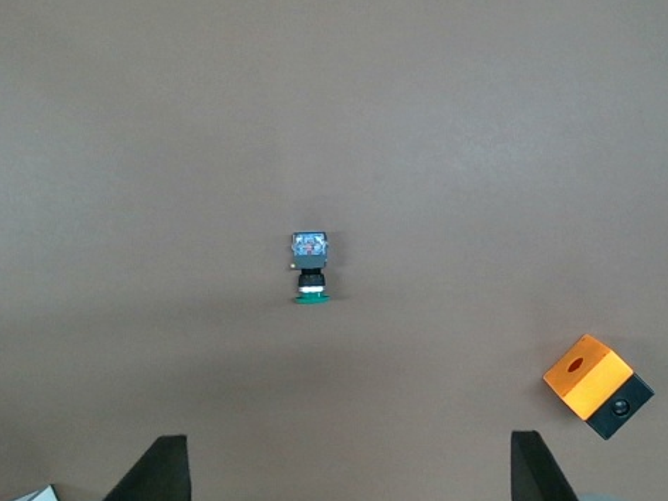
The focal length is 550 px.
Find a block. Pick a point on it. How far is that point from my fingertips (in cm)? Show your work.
Where the fingertips would meet: at (350, 442), depth ~ 16.4 cm
Block: at (596, 382), depth ~ 55.1 cm
Ahead = object depth - fingertip depth = 55.1 - 16.4 = 38.7 cm
Right of the fingertips ~ 22.3 cm
Down from the fingertips ~ 8.2 cm
Distance = sqrt(ahead**2 + right**2 + down**2) = sqrt(38.7**2 + 22.3**2 + 8.2**2) = 45.4 cm
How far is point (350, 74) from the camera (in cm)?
60.4
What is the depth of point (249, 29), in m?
0.601
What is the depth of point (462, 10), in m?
0.598
